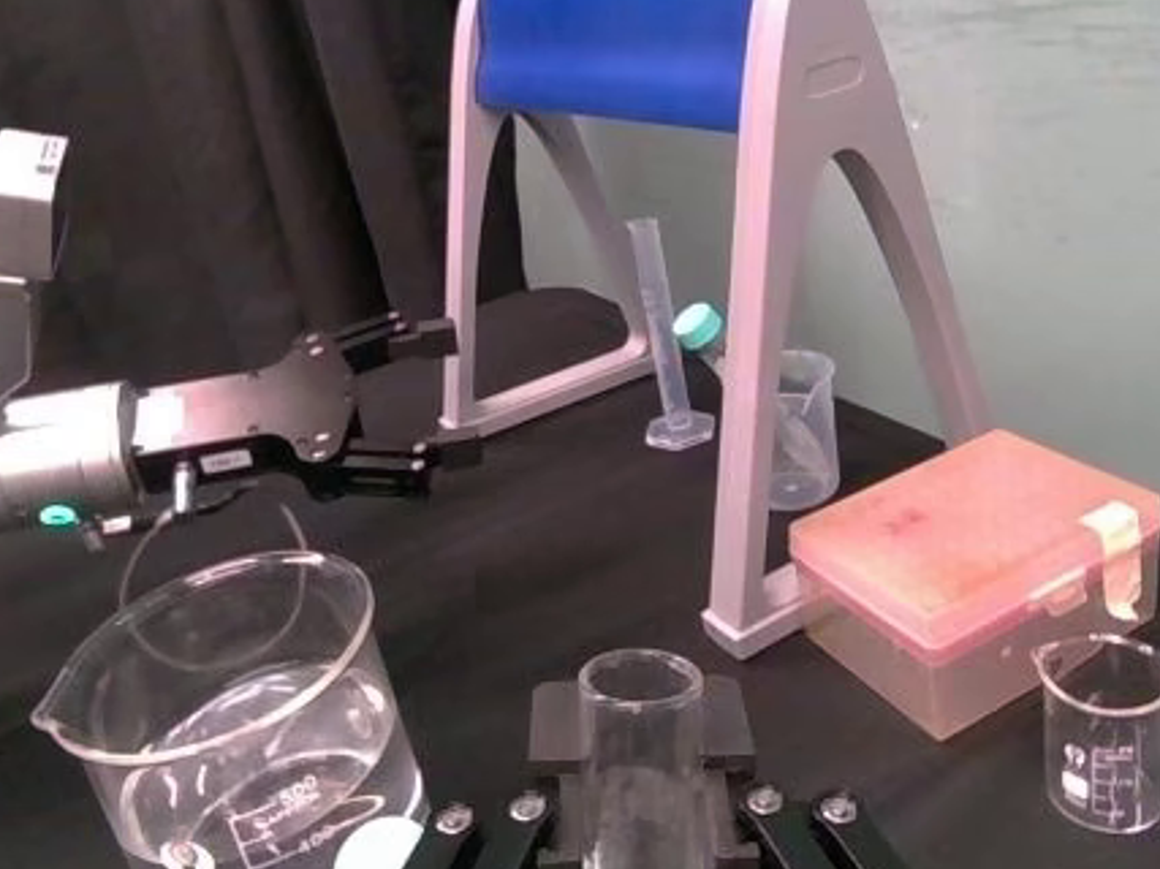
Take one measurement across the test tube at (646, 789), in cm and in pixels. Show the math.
True span ≈ 1.6 cm
Opposite edges: (584, 791), (698, 789)
Span in pixels = sqrt((698 - 584)^2 + (791 - 789)^2) = 114 px
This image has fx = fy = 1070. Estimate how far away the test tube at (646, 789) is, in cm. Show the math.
Distance = focal length * true span / span in pixels = 1070 * 1.6 / 114 = 15.0 cm
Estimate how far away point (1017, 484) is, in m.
0.423
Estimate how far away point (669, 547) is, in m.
0.526
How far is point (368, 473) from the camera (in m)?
0.451
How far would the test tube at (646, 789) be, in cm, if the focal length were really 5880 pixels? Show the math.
Distance = focal length * true span / span in pixels = 5880 * 1.6 / 114 = 82.5 cm
